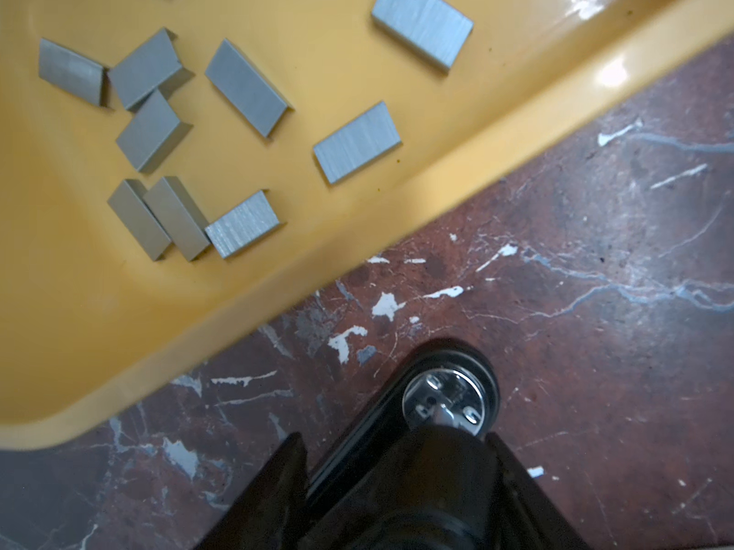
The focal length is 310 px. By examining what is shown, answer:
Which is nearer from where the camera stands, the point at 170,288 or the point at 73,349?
the point at 73,349

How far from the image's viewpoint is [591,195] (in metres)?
0.091

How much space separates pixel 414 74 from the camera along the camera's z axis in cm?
9.3

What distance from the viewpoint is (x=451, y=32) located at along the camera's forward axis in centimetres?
8.5

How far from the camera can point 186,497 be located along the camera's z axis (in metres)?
0.161

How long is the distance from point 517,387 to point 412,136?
90 mm

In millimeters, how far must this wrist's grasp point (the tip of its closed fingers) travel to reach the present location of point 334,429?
45

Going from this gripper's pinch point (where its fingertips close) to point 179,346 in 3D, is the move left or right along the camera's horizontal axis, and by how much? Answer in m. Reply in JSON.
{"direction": "left", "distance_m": 0.039}

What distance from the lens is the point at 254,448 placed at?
0.473ft

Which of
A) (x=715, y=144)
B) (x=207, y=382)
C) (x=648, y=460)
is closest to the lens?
(x=715, y=144)

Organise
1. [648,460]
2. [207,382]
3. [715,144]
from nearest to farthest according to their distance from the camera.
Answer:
[715,144]
[648,460]
[207,382]

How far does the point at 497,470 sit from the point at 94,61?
0.174m

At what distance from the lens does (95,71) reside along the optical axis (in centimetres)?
11.5

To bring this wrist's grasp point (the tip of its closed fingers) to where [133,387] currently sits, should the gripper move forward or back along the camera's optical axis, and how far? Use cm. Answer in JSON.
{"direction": "back", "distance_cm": 3.4}

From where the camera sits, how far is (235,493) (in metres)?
0.153

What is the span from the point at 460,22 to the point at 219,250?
4.07 inches

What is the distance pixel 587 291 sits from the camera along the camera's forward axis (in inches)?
3.79

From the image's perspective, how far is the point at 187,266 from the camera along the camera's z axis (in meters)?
0.127

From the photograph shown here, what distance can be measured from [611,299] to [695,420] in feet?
0.163

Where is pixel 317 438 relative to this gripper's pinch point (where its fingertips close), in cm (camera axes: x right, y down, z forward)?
(-2.9, 1.5, 4.1)

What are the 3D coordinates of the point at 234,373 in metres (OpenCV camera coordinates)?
(-0.056, 0.040, 0.138)

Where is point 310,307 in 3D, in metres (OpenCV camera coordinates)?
(-0.021, 0.012, 0.123)

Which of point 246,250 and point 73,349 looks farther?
point 246,250

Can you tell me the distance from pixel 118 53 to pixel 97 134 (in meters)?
0.029

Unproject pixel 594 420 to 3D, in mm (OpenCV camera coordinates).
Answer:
(82, 49, 104)

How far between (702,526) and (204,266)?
205 mm

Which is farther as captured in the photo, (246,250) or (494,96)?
(246,250)
